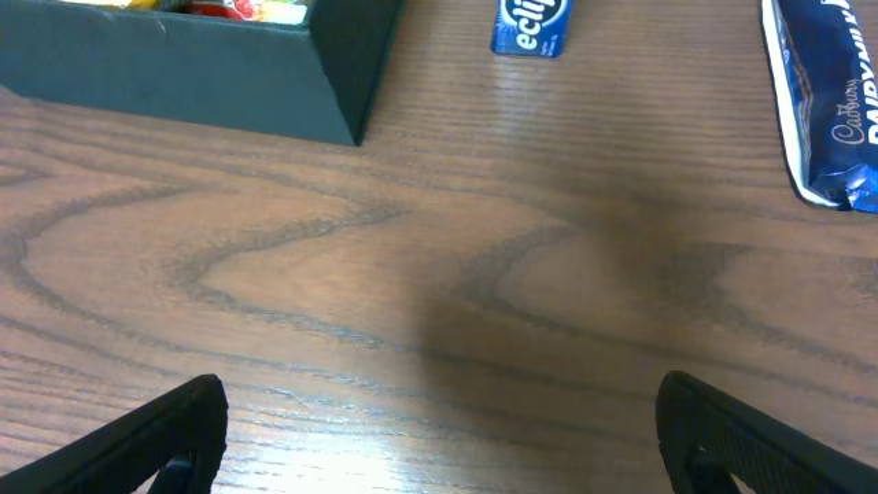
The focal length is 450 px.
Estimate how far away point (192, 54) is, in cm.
18.4
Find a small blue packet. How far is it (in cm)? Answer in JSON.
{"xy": [535, 32], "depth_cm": 22.8}
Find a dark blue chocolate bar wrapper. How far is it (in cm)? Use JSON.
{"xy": [815, 43], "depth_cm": 21.4}
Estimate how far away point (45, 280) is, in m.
0.215
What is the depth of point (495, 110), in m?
0.232
